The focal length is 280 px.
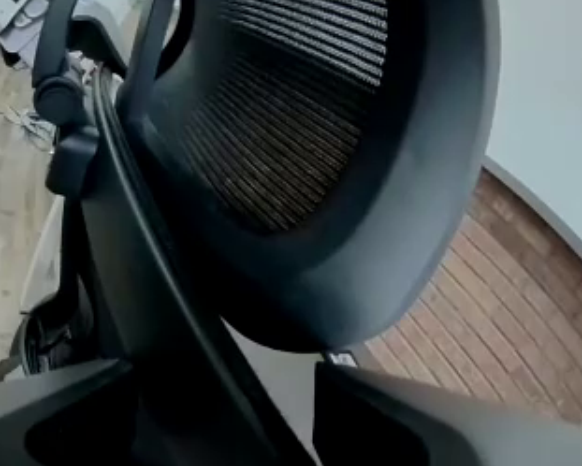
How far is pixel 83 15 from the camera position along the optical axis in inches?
8.25

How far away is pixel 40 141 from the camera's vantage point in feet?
4.75

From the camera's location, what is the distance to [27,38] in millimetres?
166

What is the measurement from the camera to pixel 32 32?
0.17 metres

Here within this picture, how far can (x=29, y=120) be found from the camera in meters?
1.43

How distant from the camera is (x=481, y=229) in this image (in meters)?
0.85

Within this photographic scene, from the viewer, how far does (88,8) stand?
0.21 meters

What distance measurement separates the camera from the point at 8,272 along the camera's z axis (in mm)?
770
